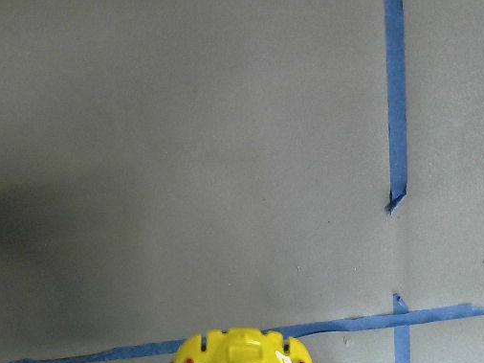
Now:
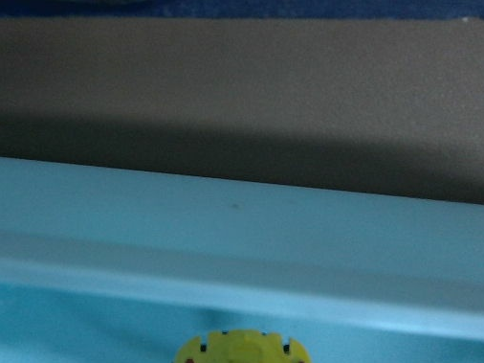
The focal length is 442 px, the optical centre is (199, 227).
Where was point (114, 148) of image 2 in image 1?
out of view
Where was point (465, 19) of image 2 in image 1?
hidden
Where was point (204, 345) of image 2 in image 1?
on the gripper
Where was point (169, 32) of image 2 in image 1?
out of view
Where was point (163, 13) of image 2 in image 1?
[102, 358]
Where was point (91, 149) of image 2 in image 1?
out of view
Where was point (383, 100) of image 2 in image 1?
out of view
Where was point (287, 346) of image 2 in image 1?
on the gripper
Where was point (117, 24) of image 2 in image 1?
out of view
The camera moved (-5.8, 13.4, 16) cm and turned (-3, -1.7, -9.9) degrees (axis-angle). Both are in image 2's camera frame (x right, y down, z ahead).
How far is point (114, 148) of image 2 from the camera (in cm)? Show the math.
Match in image 1: out of view, so can't triangulate
Depth ≈ 16.6 cm
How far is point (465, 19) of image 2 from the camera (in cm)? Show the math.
Match in image 1: hidden, so can't triangulate
Depth ≈ 14.1 cm
